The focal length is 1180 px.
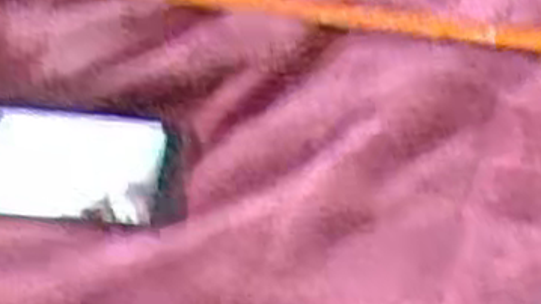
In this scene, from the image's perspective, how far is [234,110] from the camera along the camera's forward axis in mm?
718

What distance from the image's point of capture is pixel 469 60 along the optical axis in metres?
0.729

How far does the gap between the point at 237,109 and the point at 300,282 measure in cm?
13.3

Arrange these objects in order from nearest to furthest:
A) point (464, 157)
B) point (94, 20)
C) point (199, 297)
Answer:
point (199, 297), point (464, 157), point (94, 20)

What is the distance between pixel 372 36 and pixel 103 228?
203 millimetres

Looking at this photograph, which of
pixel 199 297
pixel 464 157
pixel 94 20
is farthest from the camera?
pixel 94 20

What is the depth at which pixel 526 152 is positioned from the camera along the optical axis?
688 millimetres

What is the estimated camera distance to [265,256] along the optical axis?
2.104 feet

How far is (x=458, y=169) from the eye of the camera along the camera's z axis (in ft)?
2.254

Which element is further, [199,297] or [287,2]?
[287,2]

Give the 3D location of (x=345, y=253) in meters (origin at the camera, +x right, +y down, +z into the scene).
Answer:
(0.042, 0.056, 0.649)

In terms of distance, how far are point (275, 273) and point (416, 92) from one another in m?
0.151

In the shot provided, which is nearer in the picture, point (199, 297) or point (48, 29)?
point (199, 297)

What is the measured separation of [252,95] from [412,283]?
15.6cm

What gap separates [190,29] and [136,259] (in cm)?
18.0

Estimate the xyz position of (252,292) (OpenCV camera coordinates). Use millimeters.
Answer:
(-10, 75, 629)

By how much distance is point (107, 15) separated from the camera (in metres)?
0.762

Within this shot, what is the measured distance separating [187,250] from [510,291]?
6.94 inches

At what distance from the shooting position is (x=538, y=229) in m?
0.660

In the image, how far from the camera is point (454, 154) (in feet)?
2.267

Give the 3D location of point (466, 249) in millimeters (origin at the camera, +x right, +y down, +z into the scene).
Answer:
(109, 54, 656)

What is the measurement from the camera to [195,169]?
2.273 ft
